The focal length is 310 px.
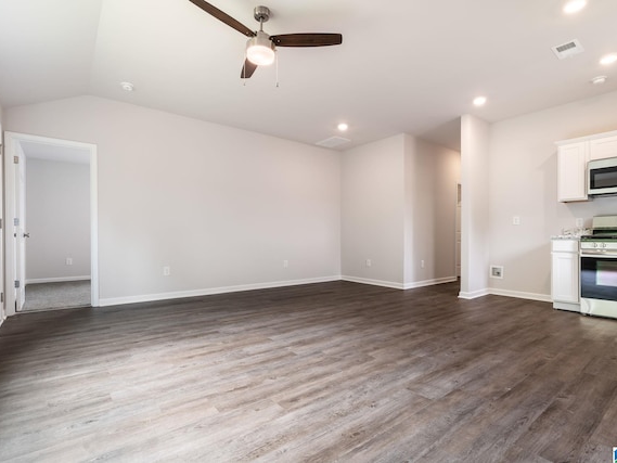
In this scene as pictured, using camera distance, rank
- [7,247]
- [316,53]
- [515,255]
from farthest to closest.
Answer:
[515,255], [7,247], [316,53]

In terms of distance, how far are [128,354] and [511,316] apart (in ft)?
12.8

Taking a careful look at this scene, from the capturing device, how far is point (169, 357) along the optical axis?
7.86 ft

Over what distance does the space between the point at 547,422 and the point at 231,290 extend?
430cm

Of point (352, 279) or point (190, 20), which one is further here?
point (352, 279)

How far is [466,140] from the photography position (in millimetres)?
4646

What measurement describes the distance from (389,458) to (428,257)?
4964 mm

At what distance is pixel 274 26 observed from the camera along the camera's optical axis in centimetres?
266

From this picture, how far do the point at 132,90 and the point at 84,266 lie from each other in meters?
4.68

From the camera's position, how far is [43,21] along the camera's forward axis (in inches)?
94.8

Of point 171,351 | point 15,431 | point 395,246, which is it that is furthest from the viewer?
point 395,246

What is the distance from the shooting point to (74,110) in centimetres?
396

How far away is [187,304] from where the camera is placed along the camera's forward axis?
4190 mm

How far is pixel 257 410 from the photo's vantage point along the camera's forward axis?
65.7 inches

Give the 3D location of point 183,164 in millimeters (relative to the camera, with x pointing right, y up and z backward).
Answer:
(-1871, 1007, -4701)

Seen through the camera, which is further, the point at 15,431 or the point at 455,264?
the point at 455,264

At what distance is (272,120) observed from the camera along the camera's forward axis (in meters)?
4.87

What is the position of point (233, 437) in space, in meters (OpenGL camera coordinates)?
(-0.34, -0.95, -1.44)

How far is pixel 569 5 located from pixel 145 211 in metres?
4.91

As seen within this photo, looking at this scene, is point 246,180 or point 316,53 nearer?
point 316,53

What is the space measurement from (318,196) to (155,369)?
15.1ft

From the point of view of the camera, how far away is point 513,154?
4.76 meters

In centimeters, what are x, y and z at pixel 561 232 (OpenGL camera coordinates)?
(339, -1, -424)
